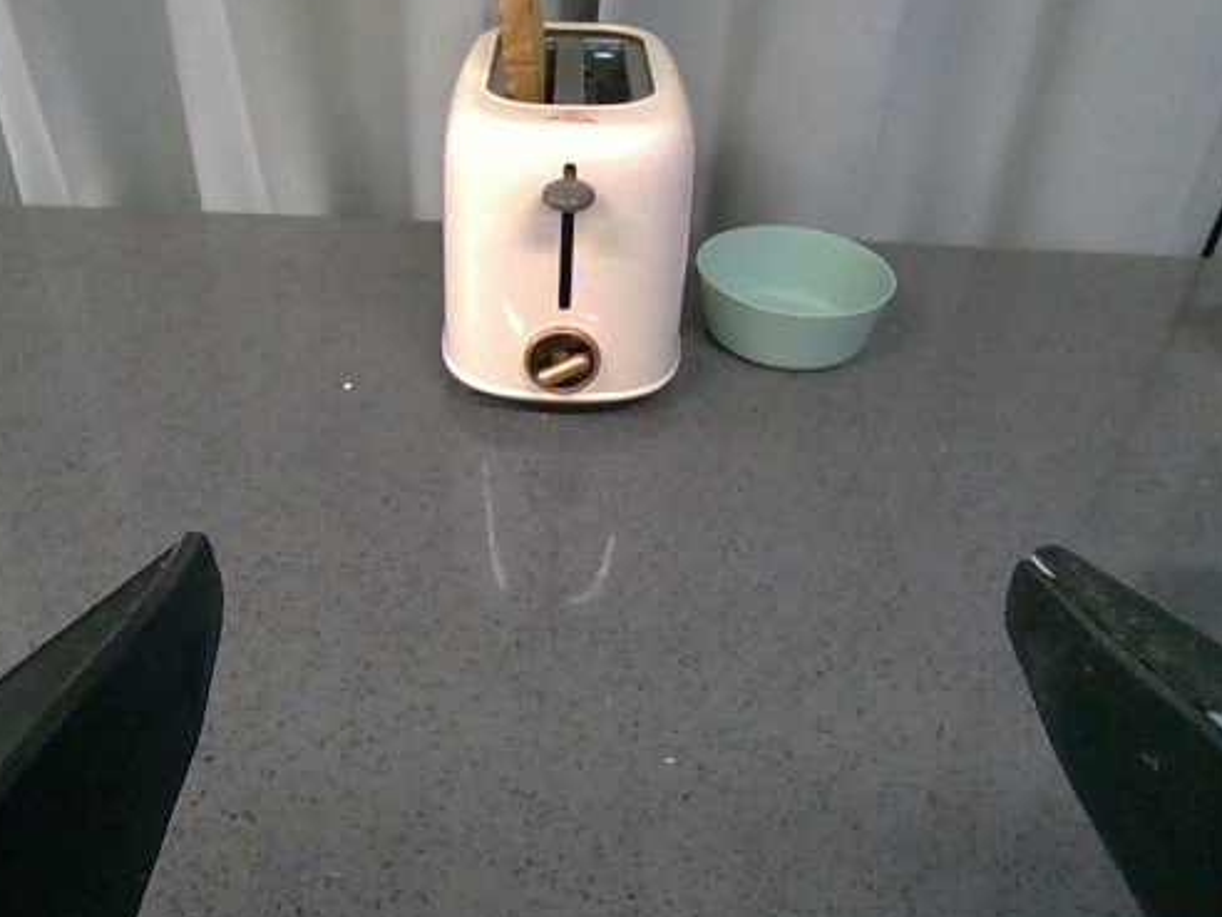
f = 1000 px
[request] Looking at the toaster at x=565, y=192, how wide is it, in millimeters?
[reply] About 122 millimeters across.
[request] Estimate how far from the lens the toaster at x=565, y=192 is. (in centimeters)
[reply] I'd estimate 44.8 centimeters.
